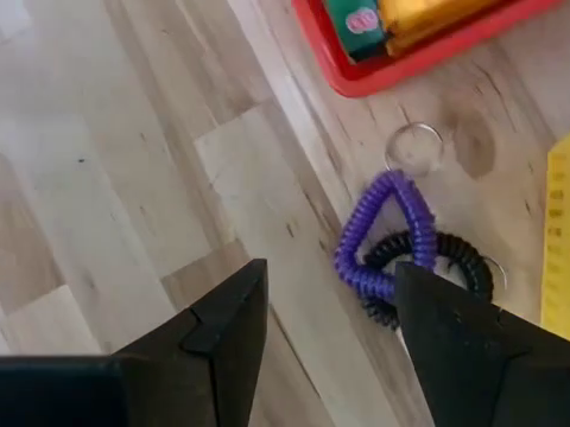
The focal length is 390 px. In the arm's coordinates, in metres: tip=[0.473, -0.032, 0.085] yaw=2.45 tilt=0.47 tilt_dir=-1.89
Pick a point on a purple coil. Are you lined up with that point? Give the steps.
Purple coil: pixel (373, 282)
Going straight down, the gripper lands at: (349, 273)
Error right in the image ~ 0.010 m
Error up in the image ~ -0.003 m
Image right, in the arm's axes = (cos(yaw), sin(yaw)) = (cos(2.45), sin(2.45)) = (-0.770, 0.638)
Image up, in the arm's axes = (-sin(yaw), cos(yaw)) = (-0.638, -0.770)
Move = error right * image right + error up * image up = 0.010 * (-0.770, 0.638) + (-0.003) * (-0.638, -0.770) = (-0.006, 0.009) m
New position = tip + move = (0.473, -0.032) + (-0.006, 0.009) = (0.467, -0.023) m
Distance to move = sqrt((-0.006)**2 + 0.009**2) = 0.011 m
Lined up (within 0.02 m)? 0.011 < 0.02, so yes
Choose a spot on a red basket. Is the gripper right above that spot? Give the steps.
Red basket: pixel (360, 78)
Going straight down, the gripper lands at: (349, 273)
Error right in the image ~ 0.007 m
Error up in the image ~ 0.059 m
Image right, in the arm's axes = (cos(yaw), sin(yaw)) = (cos(2.45), sin(2.45)) = (-0.770, 0.638)
Image up, in the arm's axes = (-sin(yaw), cos(yaw)) = (-0.638, -0.770)
Move = error right * image right + error up * image up = 0.007 * (-0.770, 0.638) + 0.059 * (-0.638, -0.770) = (-0.043, -0.041) m
New position = tip + move = (0.473, -0.032) + (-0.043, -0.041) = (0.430, -0.073) m
Distance to move = sqrt((-0.043)**2 + (-0.041)**2) = 0.059 m
Lined up (within 0.02 m)? 0.059 >= 0.02, so no
